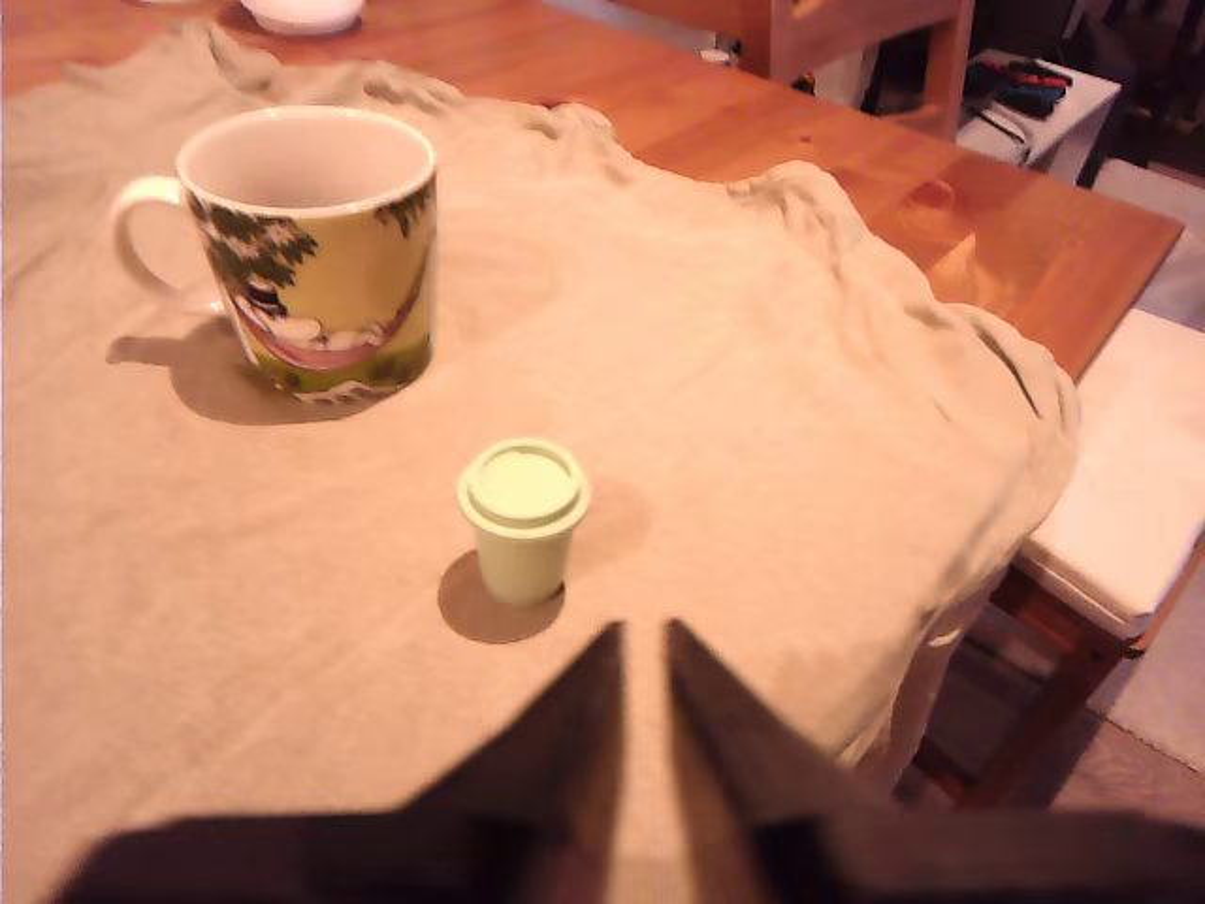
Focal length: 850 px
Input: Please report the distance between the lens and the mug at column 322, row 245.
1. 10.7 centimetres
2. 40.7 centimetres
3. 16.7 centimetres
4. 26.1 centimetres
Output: 4.
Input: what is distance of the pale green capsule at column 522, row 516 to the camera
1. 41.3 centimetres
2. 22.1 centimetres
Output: 2.
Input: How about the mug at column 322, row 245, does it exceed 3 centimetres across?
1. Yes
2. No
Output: 1.
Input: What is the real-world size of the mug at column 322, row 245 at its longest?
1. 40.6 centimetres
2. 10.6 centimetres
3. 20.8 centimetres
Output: 2.
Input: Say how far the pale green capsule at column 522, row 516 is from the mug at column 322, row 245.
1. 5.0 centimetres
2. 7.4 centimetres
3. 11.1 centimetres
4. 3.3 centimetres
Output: 3.
